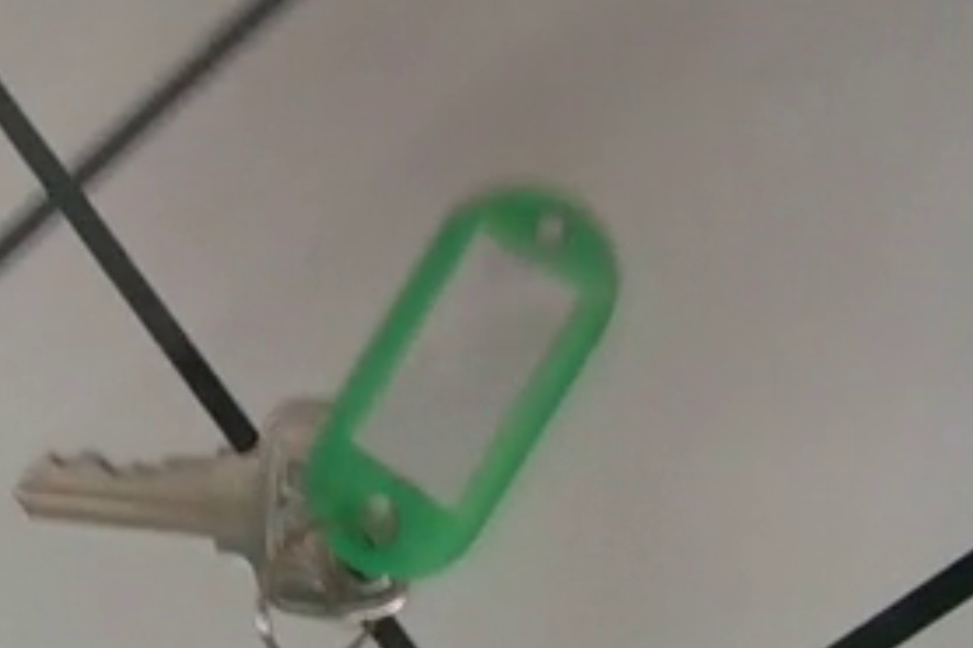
The camera depth at the green key tag is 6.4 in.
Taking its longest dimension, the green key tag measures about 2.0 in.
From the image, the width of the green key tag is estimated at 0.9 in.
